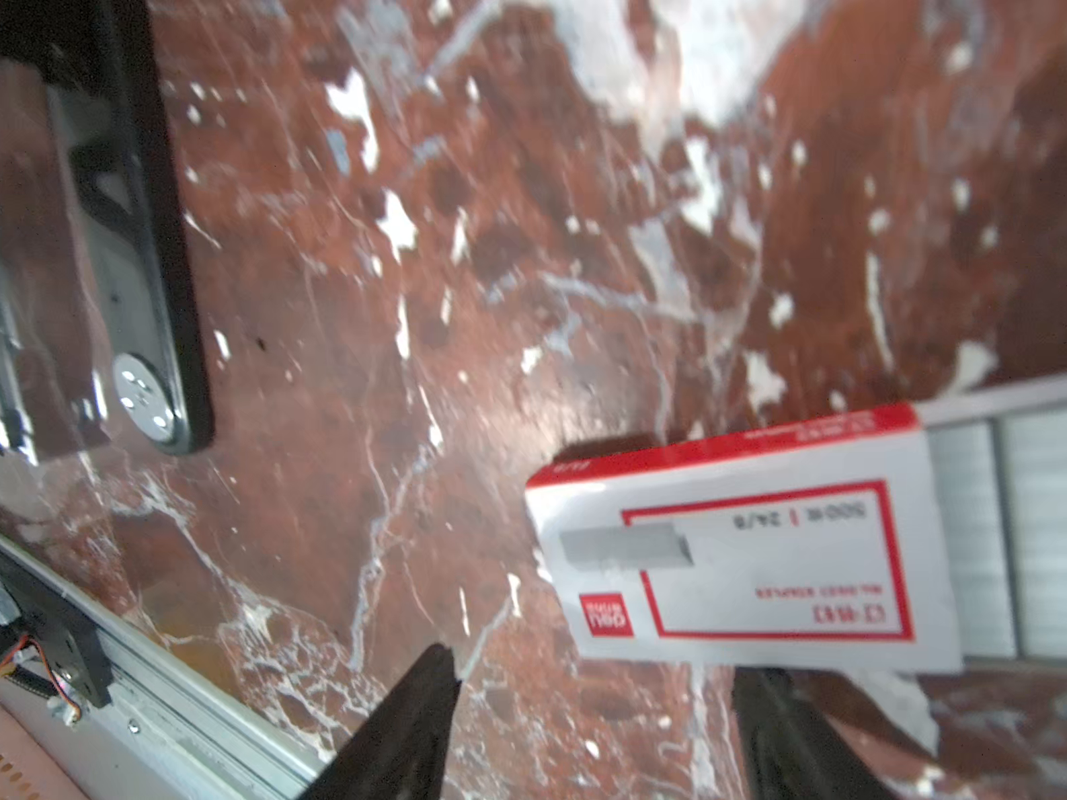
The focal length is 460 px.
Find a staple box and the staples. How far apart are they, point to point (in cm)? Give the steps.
Staple box: pixel (764, 558), depth ≈ 7.6 cm
Staples: pixel (1063, 532), depth ≈ 6.6 cm
Offset in the image plane ≈ 4.1 cm
Depth offset = 7.6 − 6.6 = 1.0 cm
Straight-line distance = √(offset in the image plane² + depth offset²) = √(4.1² + 1.0²) = 4.2 cm
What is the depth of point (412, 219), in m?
0.10
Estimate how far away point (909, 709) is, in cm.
8.7
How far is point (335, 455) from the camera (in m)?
0.13
